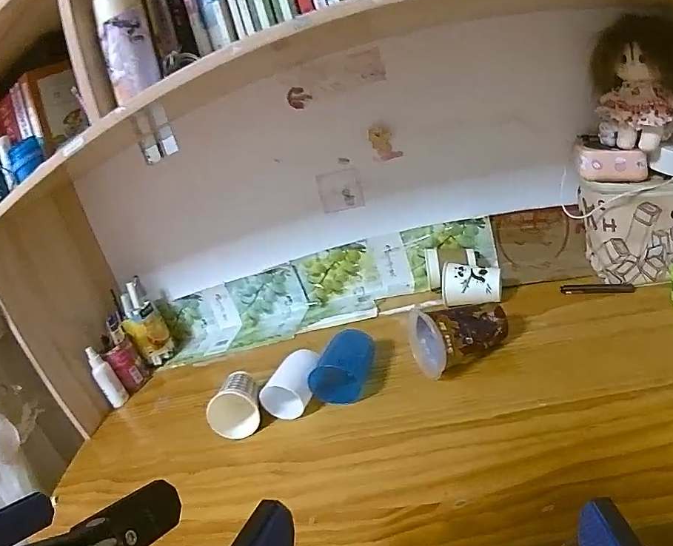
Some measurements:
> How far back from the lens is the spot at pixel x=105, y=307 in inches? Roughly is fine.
35 inches
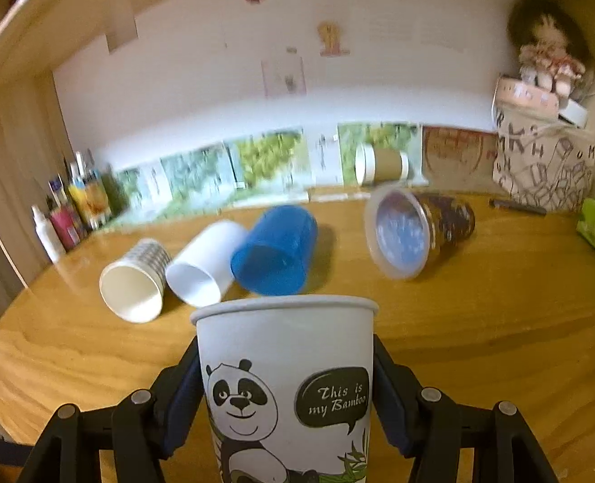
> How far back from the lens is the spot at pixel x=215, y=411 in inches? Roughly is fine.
3 inches
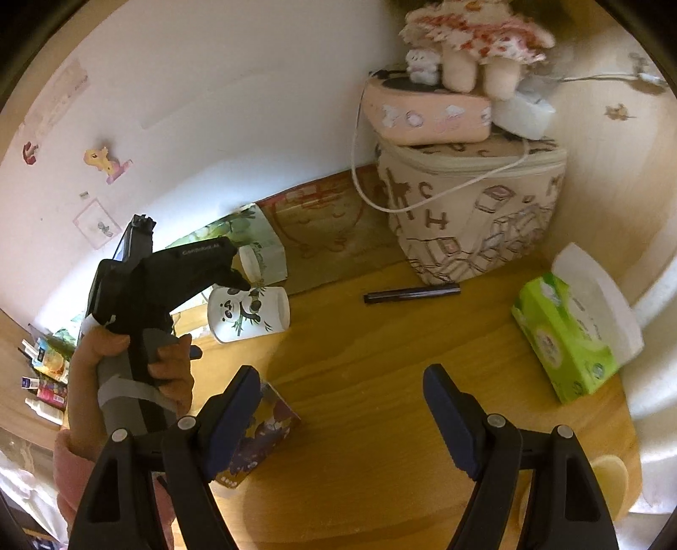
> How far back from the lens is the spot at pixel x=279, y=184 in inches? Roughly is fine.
11 inches
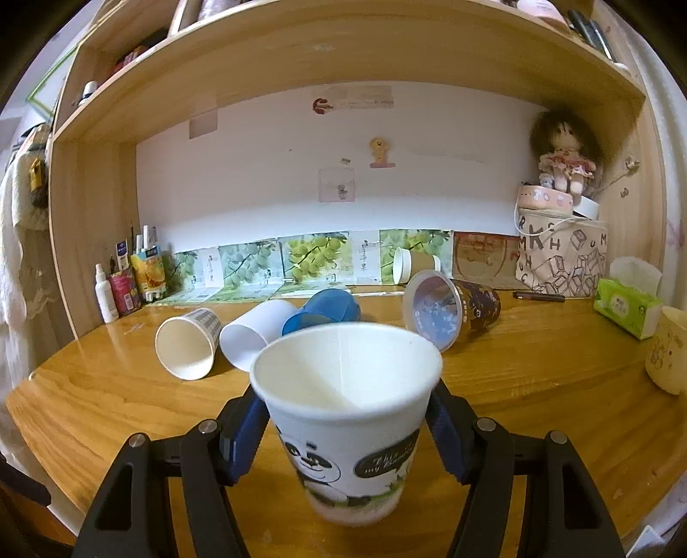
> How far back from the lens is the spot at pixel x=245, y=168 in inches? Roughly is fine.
19 inches
